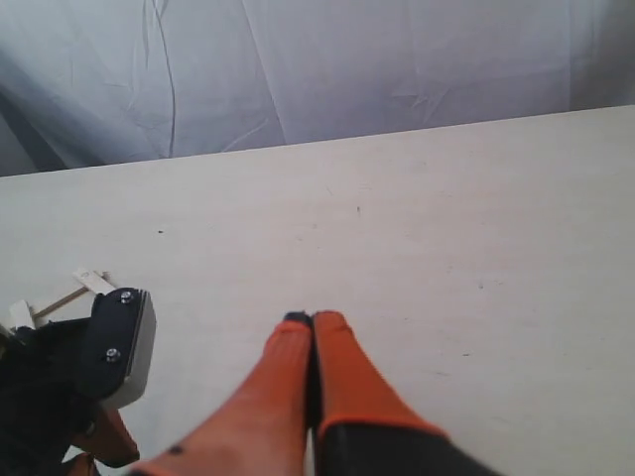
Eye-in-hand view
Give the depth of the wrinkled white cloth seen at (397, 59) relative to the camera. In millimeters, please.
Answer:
760 millimeters
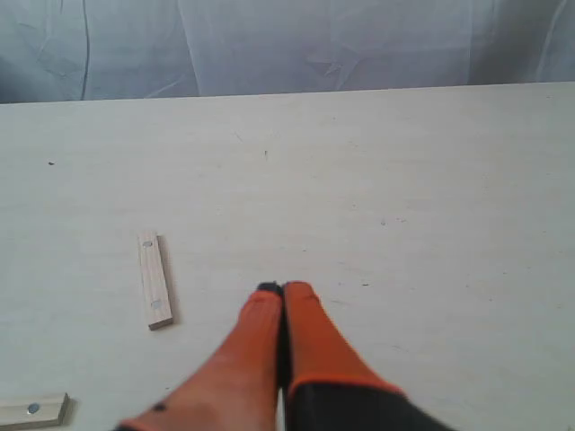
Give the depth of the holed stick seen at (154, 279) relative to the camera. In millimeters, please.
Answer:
382 millimeters
